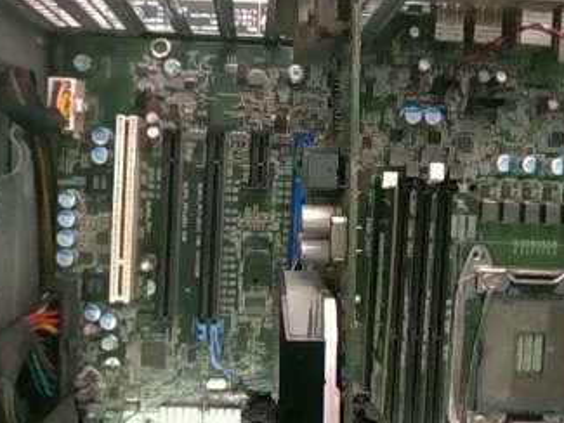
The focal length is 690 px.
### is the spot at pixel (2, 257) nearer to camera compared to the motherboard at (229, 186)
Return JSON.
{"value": true}

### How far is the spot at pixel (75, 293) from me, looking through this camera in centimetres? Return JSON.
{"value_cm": 31.8}

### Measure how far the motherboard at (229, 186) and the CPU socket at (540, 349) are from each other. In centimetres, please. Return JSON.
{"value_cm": 17.1}

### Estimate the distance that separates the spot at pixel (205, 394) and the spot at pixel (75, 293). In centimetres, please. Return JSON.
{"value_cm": 7.8}

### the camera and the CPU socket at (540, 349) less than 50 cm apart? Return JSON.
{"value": true}

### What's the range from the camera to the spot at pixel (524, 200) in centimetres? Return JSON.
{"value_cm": 33.1}

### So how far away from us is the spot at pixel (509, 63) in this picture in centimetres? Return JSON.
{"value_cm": 32.7}

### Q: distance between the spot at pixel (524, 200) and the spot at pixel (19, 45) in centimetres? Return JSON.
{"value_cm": 24.1}

